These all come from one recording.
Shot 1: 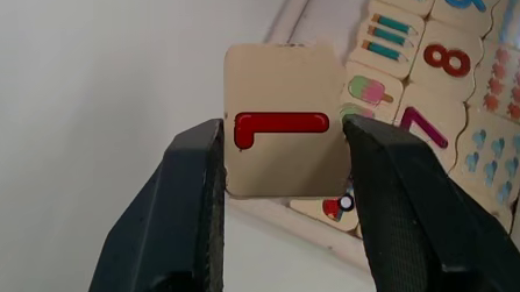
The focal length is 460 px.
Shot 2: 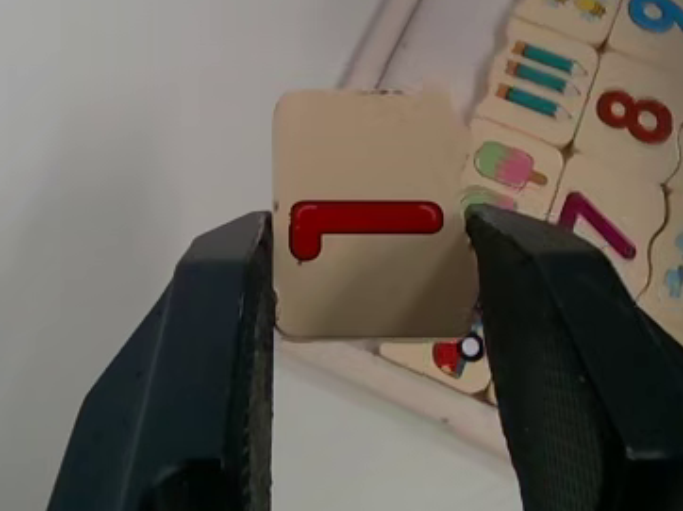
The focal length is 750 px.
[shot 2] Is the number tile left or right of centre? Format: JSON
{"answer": "right"}

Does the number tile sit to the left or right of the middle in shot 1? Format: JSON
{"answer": "right"}

